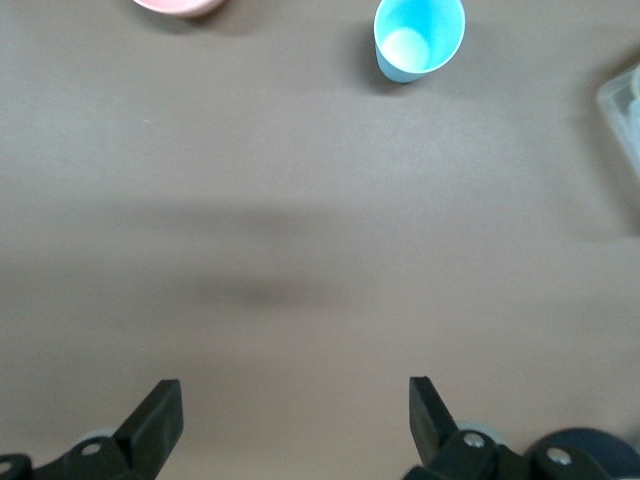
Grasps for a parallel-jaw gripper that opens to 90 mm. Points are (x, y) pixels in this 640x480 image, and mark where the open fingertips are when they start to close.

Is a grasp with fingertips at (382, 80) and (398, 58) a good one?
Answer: Yes

